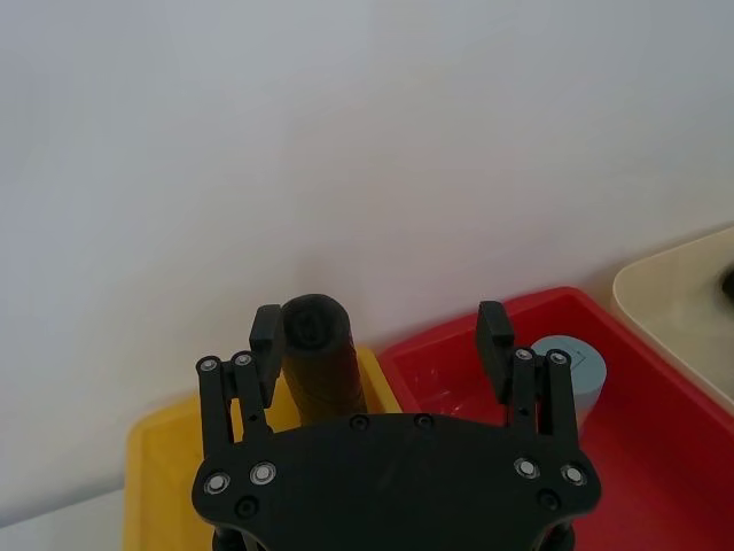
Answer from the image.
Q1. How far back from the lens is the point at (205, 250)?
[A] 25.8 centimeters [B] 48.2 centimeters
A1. A

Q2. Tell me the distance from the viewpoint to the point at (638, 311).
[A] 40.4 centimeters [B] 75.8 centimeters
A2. A

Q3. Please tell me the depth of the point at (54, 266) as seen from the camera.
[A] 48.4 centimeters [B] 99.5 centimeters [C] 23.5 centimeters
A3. C

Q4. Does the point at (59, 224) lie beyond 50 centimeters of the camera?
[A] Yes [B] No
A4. B

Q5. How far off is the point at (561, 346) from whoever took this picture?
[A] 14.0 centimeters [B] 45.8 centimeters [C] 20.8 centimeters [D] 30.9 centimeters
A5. D

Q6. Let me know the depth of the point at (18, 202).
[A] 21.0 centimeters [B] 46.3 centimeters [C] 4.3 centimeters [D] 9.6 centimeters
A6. A

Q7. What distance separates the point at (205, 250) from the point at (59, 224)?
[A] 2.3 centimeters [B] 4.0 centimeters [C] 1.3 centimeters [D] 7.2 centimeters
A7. D

